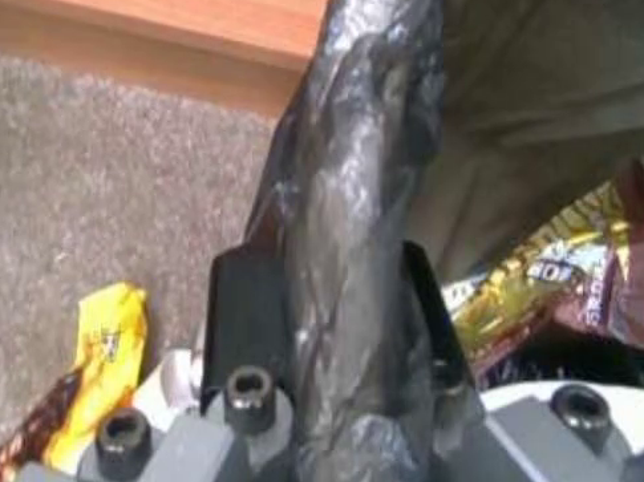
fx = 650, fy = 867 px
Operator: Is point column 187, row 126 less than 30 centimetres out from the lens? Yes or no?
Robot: no
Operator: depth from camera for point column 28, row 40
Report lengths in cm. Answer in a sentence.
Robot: That's 44.5 centimetres.
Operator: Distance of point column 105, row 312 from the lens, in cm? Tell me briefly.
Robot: Maybe 38.1 centimetres.
